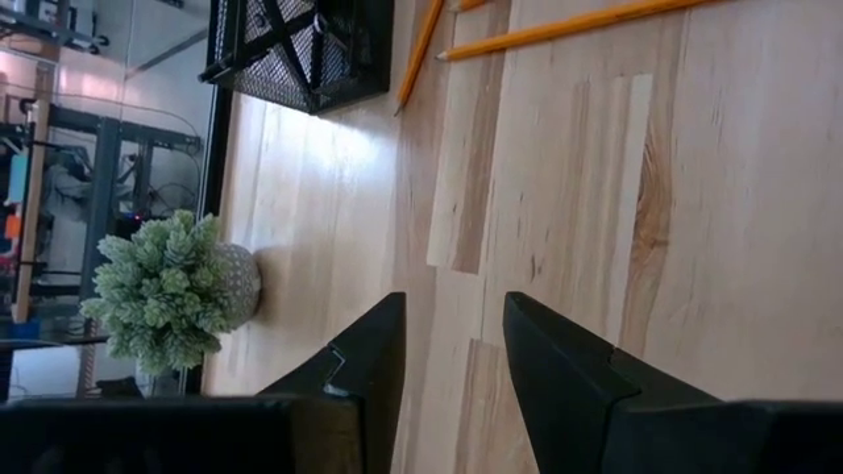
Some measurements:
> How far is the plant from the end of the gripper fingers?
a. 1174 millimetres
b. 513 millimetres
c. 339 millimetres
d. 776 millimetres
c
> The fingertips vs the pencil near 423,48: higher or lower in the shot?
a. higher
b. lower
b
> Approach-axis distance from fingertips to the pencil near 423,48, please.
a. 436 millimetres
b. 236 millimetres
b
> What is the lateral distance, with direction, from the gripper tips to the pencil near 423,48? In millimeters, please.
left: 12 millimetres
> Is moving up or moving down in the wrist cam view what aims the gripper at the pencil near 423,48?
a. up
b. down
a
